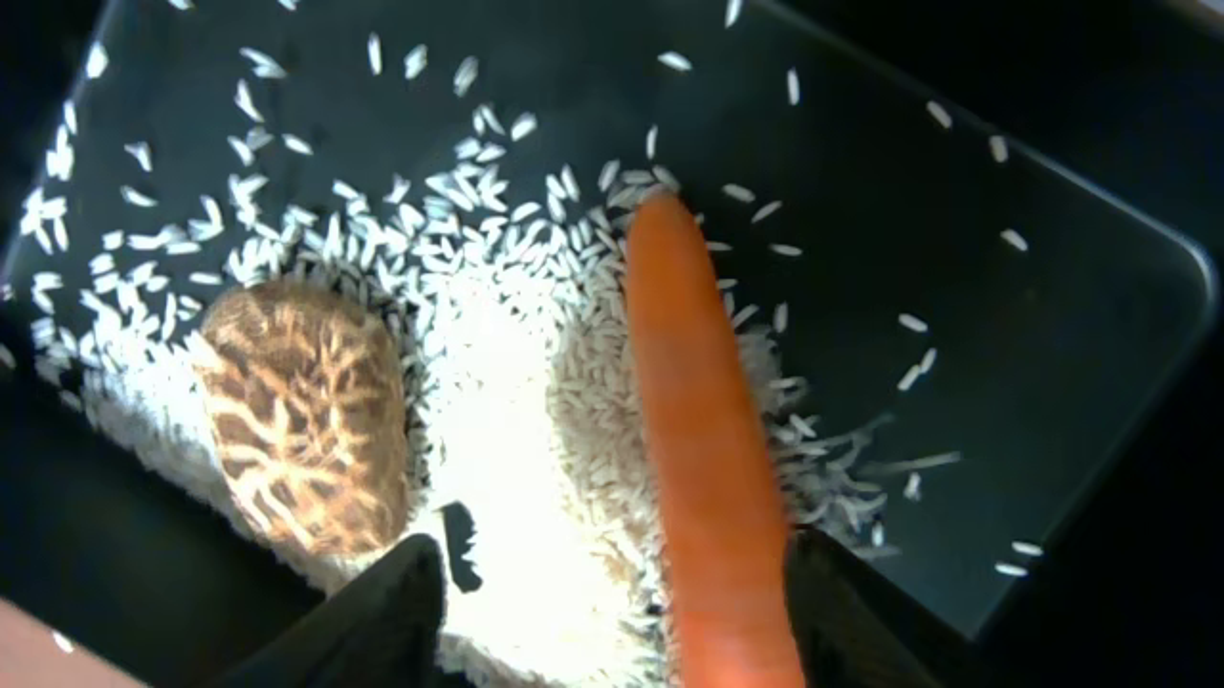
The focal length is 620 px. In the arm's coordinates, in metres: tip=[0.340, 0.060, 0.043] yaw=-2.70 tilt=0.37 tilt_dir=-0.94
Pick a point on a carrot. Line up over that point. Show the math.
Carrot: at (670, 241)
Spot straight below the gripper: (627, 470)
Offset right in the image ≈ 0.009 m
Offset up in the image ≈ 0.052 m
Image right, in the arm's axes = (cos(yaw), sin(yaw)) = (cos(-2.70), sin(-2.70)) = (-0.904, -0.427)
Image up, in the arm's axes = (-sin(yaw), cos(yaw)) = (0.427, -0.904)
Move = offset right · image right + offset up · image up = 0.009 · (-0.904, -0.427) + 0.052 · (0.427, -0.904) = (0.014, -0.051) m
Goal = tip + move = (0.340, 0.060) + (0.014, -0.051) = (0.354, 0.009) m
Length of the move = √(0.014² + (-0.051)²) = 0.053 m
Lined up before the move (within 0.02 m)? 0.053 ≥ 0.02, so no
